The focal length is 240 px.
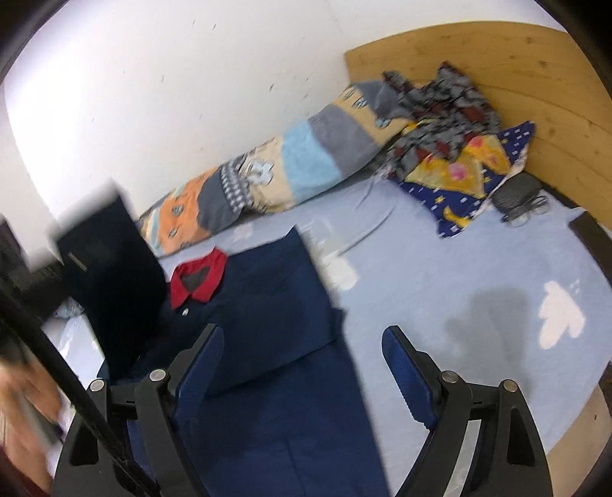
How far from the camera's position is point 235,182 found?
58.4 centimetres

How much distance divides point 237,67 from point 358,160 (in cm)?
75.9

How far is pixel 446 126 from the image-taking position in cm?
37.6

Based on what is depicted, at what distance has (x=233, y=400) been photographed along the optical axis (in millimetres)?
264

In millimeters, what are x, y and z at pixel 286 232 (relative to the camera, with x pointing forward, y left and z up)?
(541, 36, 70)

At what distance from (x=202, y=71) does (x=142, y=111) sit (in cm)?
33.3

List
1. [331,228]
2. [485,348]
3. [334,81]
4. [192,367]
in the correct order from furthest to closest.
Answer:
[334,81] > [331,228] > [485,348] > [192,367]

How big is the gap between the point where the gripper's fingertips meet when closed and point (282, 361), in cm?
17.9

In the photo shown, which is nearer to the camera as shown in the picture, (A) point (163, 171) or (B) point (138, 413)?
(B) point (138, 413)

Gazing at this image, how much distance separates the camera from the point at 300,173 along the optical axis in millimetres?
573

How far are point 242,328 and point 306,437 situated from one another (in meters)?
0.19

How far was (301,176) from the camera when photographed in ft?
1.88

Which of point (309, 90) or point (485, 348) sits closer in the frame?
point (485, 348)

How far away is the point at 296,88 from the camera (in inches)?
33.42

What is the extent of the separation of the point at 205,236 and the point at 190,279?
0.18 metres

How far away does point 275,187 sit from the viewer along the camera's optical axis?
23.13 inches

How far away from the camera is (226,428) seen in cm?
23.6

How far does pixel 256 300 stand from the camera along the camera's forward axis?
38.5 centimetres

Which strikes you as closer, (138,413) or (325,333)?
(138,413)

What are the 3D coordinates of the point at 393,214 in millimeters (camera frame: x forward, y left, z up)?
(449, -185, 99)

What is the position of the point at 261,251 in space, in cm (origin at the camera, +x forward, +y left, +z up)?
(49.1, 8.6, 2.4)

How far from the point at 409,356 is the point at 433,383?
18 millimetres

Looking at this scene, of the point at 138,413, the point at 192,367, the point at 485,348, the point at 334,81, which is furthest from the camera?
the point at 334,81

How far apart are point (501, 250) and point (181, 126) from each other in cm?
119.0

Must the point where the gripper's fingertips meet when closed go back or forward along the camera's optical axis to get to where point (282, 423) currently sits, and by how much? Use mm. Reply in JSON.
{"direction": "forward", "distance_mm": 98}

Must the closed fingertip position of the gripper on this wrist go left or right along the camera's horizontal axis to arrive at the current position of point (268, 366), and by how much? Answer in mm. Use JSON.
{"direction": "left", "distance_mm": 45}

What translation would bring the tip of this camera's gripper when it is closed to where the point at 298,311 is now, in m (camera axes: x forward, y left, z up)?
(0.207, 0.006, -0.033)
